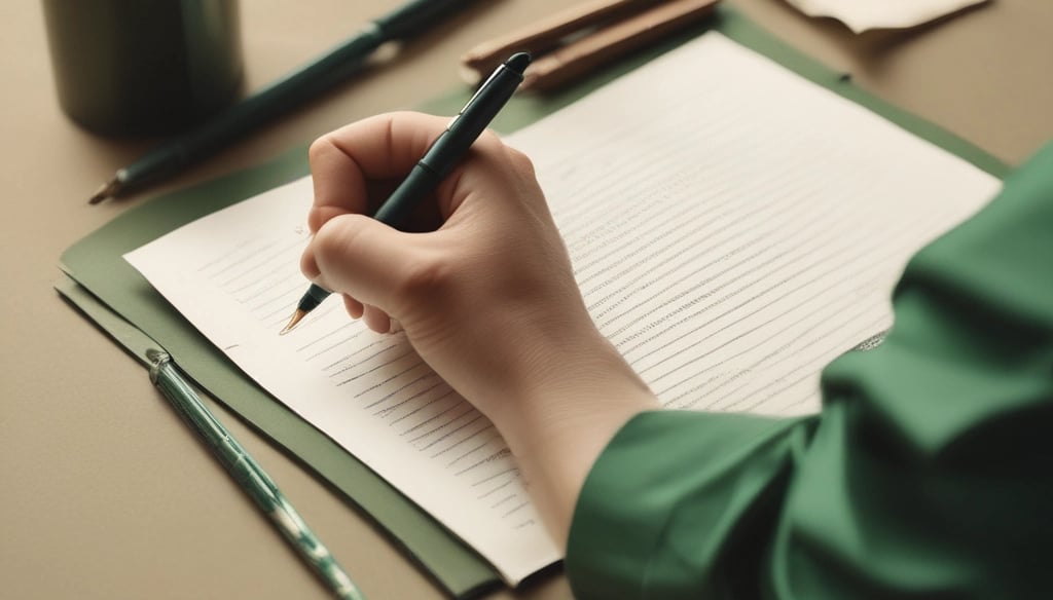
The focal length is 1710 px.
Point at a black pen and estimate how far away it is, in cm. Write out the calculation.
Pixel: (438, 158)
Edges: (284, 333), (529, 54)
Size in the image = sqrt((529 - 284)**2 + (333 - 54)**2) = 371 px
Actual size ~ 12.7 cm
Depth = focal length * actual size / size in the image = 1710 * 12.7 / 371 = 58.5 cm
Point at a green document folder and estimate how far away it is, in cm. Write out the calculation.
Pixel: (288, 426)
Edges: (184, 368), (900, 110)
Size in the image = sqrt((900 - 184)**2 + (368 - 110)**2) = 761 px
Actual size ~ 27.0 cm
Depth = focal length * actual size / size in the image = 1710 * 27.0 / 761 = 60.7 cm
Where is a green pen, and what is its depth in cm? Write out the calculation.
Pixel: (249, 475)
Edges: (145, 352), (354, 599)
Size in the image = sqrt((354 - 145)**2 + (599 - 352)**2) = 324 px
Actual size ~ 10.4 cm
Depth = focal length * actual size / size in the image = 1710 * 10.4 / 324 = 54.9 cm
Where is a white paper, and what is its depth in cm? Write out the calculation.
Pixel: (657, 260)
Edges: (253, 374), (992, 178)
Size in the image = sqrt((992 - 253)**2 + (374 - 178)**2) = 765 px
Actual size ~ 28.3 cm
Depth = focal length * actual size / size in the image = 1710 * 28.3 / 765 = 63.3 cm
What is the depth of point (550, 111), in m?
0.70
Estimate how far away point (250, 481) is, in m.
0.55
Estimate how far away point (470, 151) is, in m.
0.59
